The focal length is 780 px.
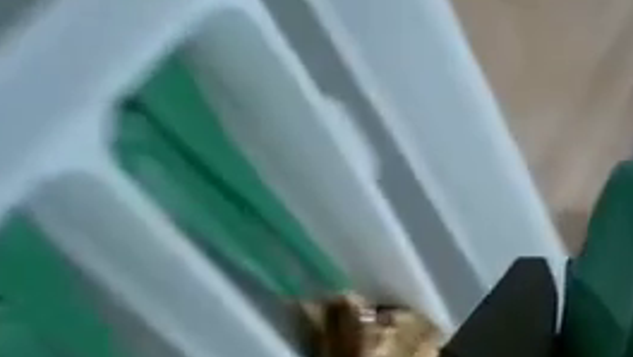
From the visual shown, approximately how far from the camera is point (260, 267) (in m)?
0.279

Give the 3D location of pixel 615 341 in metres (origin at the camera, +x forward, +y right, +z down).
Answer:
(0.071, 0.029, 0.016)

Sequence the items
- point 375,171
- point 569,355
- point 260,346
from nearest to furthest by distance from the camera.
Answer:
point 569,355, point 260,346, point 375,171

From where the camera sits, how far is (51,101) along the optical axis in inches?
7.48

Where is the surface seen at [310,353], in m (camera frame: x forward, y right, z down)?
(0.297, -0.001, 0.065)

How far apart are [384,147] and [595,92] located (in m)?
0.194

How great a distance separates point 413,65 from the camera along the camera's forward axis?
0.959 ft

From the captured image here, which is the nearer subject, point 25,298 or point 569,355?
point 569,355

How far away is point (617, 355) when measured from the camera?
0.228 ft

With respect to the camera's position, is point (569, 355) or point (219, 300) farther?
point (219, 300)

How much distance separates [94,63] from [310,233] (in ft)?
0.399

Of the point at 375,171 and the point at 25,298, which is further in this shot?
the point at 375,171

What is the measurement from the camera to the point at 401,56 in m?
0.291

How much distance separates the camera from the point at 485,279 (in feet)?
1.245

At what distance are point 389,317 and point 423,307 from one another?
18 mm

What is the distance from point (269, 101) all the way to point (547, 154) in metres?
0.216

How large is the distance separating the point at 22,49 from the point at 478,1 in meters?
0.211

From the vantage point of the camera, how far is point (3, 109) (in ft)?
0.636

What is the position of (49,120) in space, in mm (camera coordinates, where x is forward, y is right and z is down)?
(186, -58, -13)

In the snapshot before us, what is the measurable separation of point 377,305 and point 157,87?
4.96 inches

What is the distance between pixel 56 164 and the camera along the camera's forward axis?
0.184m

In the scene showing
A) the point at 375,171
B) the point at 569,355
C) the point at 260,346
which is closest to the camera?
the point at 569,355

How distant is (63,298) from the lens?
0.769ft
